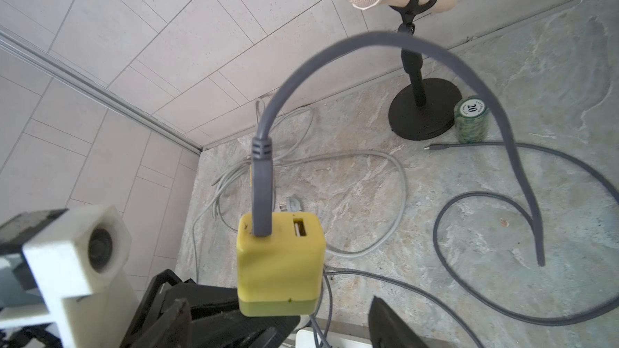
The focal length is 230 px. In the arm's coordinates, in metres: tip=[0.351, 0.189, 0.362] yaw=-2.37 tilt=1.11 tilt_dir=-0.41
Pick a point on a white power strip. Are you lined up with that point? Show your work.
White power strip: at (356, 347)
Going straight down, the gripper lands at: (305, 309)
Offset right in the picture ~ -0.095 m, ignoring height (the point only appears right of the landing spot because of the viewpoint)
Offset up in the picture ~ -0.040 m
Picture right, in the arm's axes = (cos(yaw), sin(yaw)) = (cos(-2.37), sin(-2.37)) = (-0.717, -0.697)
Picture up, in the arm's axes = (-sin(yaw), cos(yaw)) = (0.697, -0.717)
Move = offset right * picture right + offset up * picture up = -0.095 * (-0.717, -0.697) + (-0.040) * (0.697, -0.717) = (0.040, 0.095) m
Goal = tip + move = (0.351, 0.189) + (0.040, 0.095) = (0.391, 0.284) m
Length of the move = sqrt(0.040**2 + 0.095**2) = 0.103 m
Lined up (within 0.02 m)? 0.103 >= 0.02, so no
